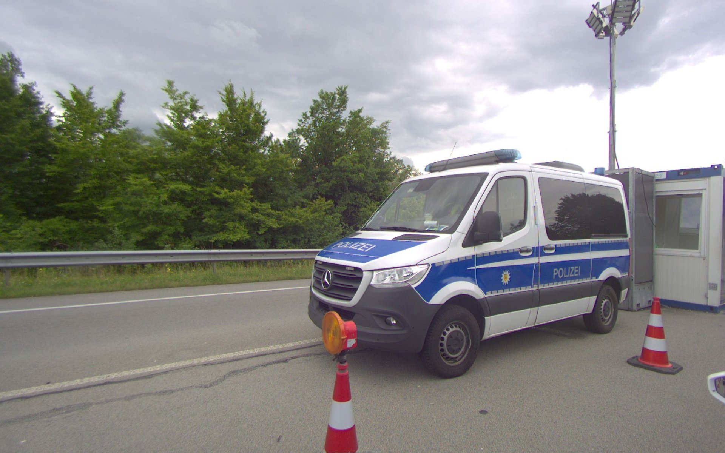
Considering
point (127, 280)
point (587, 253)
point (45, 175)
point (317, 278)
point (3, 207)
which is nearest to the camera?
point (317, 278)

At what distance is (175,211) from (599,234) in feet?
42.6

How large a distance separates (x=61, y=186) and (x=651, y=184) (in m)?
19.2

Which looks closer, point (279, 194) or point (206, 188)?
point (206, 188)

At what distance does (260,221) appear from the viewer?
47.8 ft

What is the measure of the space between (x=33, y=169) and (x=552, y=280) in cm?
1723

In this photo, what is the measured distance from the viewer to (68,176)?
14.8 meters

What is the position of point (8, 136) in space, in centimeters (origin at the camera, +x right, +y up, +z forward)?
(-1205, 301, 1255)

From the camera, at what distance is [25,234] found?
1071 cm

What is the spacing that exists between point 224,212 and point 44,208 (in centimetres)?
657

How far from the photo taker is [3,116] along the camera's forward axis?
13.1 m

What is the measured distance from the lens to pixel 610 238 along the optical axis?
5.67m

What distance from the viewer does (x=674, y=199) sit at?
12.4 m

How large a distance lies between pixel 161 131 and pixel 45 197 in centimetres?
489

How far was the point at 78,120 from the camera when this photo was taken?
13657 mm

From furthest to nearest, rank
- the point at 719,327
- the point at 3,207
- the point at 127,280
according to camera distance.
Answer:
the point at 3,207 > the point at 127,280 > the point at 719,327

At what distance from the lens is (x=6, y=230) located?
11392 mm

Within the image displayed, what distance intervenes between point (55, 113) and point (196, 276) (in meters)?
9.61

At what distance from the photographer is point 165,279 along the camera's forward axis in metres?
8.93

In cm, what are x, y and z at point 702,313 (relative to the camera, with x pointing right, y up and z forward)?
(621, -148, 685)

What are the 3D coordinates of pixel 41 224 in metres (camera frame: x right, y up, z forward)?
(-10.60, 0.14, 12.16)

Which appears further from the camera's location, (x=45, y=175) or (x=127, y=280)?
(x=45, y=175)

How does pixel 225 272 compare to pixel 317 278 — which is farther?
pixel 225 272
